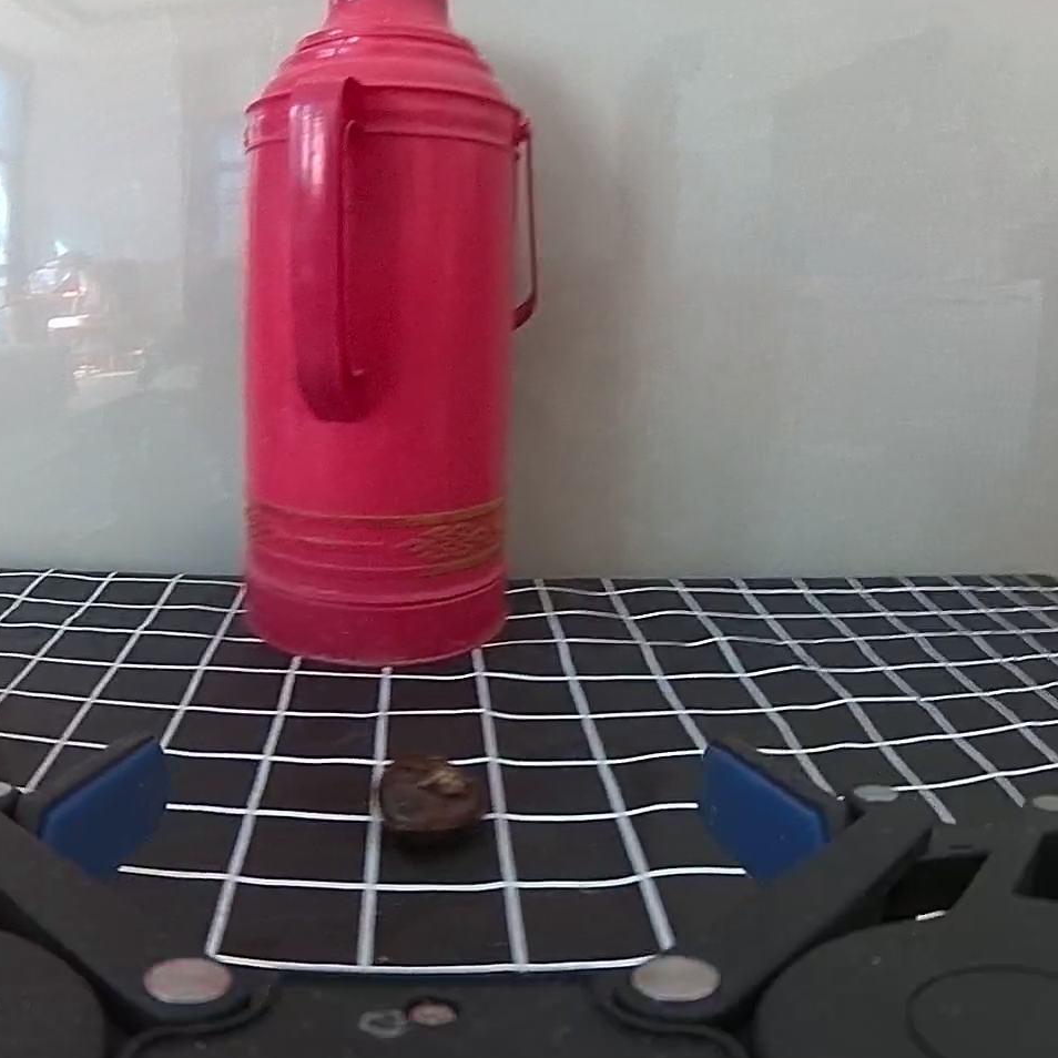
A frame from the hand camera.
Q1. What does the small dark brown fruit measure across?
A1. roughly 3.7 centimetres

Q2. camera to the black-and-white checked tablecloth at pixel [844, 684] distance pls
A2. roughly 39.0 centimetres

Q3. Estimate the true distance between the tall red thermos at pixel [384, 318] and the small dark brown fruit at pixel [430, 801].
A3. roughly 20.9 centimetres

